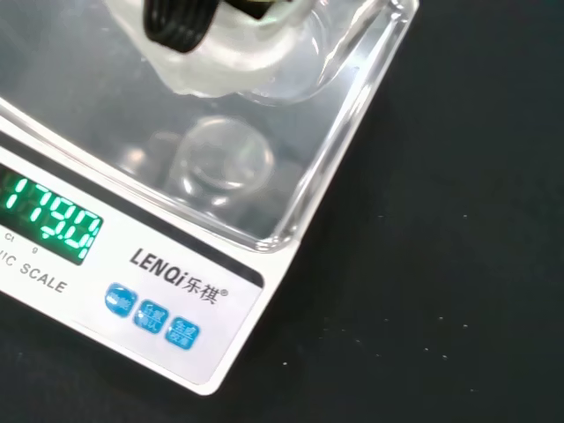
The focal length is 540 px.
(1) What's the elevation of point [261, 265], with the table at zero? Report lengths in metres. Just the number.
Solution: 0.053
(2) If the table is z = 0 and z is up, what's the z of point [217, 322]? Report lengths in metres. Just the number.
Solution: 0.037
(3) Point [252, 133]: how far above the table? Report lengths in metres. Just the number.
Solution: 0.061
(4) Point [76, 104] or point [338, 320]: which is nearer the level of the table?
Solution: point [338, 320]
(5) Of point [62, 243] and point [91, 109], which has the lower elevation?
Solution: point [62, 243]
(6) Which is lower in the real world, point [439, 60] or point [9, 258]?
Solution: point [439, 60]
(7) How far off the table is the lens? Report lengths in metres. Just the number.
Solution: 0.293
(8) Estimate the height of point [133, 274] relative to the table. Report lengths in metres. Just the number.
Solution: 0.036
